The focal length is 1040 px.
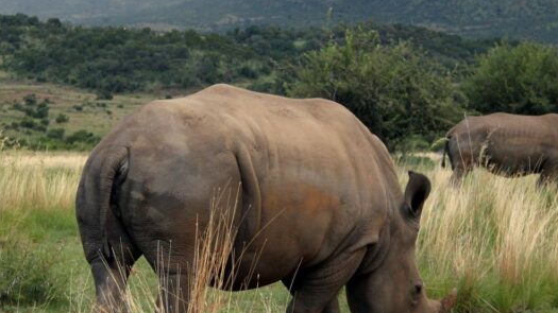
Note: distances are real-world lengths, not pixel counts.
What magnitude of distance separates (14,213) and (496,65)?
64.7ft

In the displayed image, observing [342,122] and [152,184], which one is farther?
[342,122]

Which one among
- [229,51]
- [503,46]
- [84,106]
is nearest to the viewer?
[503,46]

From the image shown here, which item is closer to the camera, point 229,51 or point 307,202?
point 307,202

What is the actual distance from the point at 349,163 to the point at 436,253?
13.3 feet

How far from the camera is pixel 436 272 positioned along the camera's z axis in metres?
9.81

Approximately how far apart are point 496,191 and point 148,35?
5868cm

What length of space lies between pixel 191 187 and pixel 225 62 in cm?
5532

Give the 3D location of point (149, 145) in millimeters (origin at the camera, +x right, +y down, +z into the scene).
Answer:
(-714, -60, 5782)

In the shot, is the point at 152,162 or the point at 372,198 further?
the point at 372,198

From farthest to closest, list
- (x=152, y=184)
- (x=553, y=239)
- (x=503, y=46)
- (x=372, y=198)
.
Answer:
(x=503, y=46)
(x=553, y=239)
(x=372, y=198)
(x=152, y=184)

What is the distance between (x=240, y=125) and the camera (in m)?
6.11

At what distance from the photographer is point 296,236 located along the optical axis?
642 cm

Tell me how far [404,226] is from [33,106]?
48242 mm

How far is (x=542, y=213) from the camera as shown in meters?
12.0

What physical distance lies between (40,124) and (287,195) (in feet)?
137

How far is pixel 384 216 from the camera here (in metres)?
6.93

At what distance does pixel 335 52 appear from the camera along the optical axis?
77.2 feet

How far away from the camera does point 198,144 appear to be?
5837 millimetres

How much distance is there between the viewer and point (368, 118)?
23.5 metres

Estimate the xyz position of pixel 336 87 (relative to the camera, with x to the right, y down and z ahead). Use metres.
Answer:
(1.26, -1.52, 22.82)

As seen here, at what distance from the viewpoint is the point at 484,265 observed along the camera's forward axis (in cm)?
981

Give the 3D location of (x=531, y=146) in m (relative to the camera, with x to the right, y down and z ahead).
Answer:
(4.59, -0.17, 18.78)
